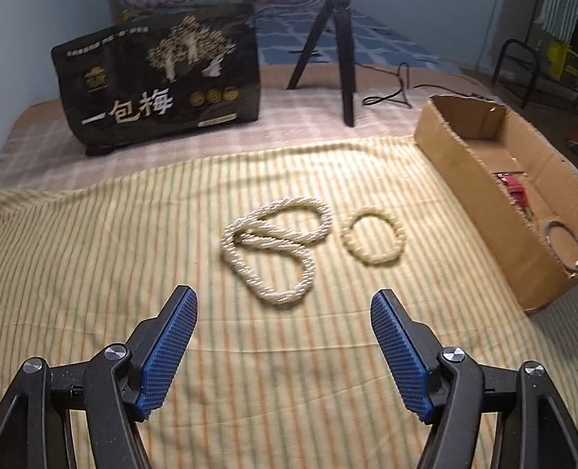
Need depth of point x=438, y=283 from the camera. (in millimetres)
227 mm.
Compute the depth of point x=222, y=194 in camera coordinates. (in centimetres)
27.5 cm.
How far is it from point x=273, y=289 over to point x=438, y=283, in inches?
5.3 in.
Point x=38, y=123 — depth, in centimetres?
35.6 cm.
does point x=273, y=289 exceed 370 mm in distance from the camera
No.
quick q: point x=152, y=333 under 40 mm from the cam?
No.
